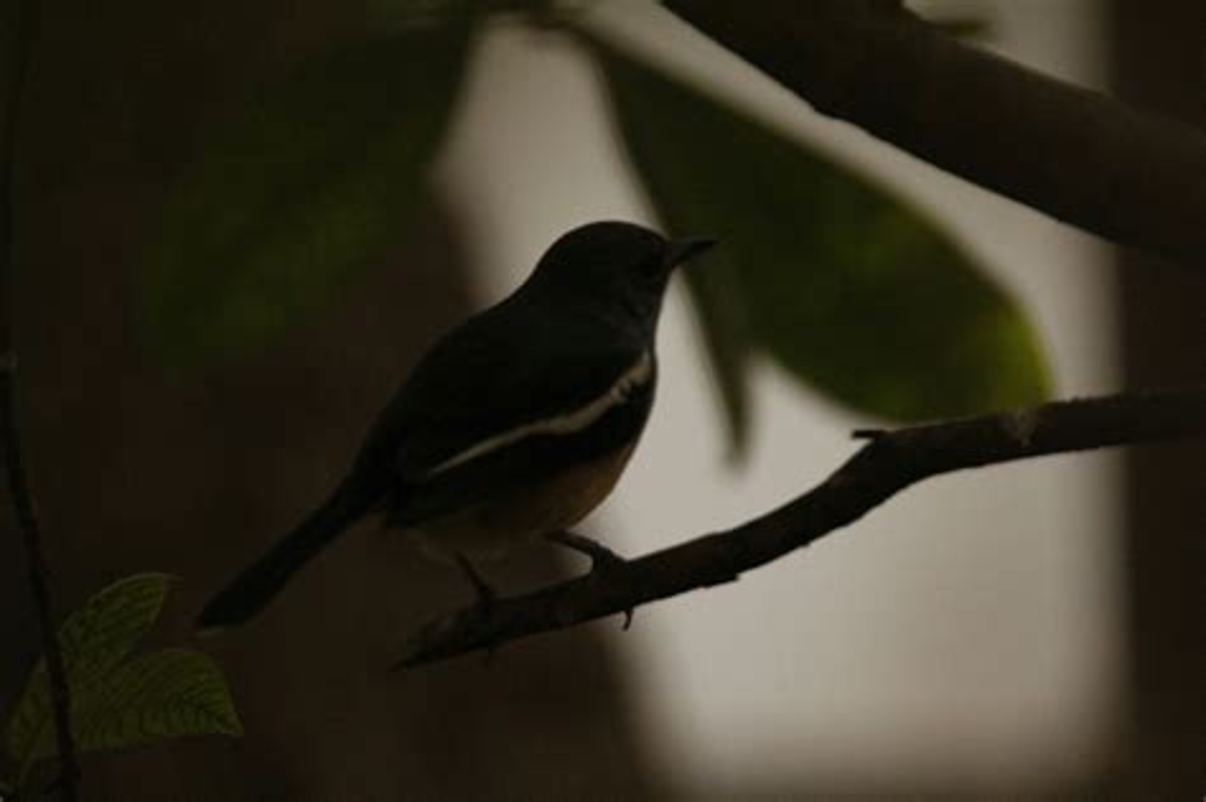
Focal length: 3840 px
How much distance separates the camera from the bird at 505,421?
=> 47.3 inches
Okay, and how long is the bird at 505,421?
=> 8.0 inches
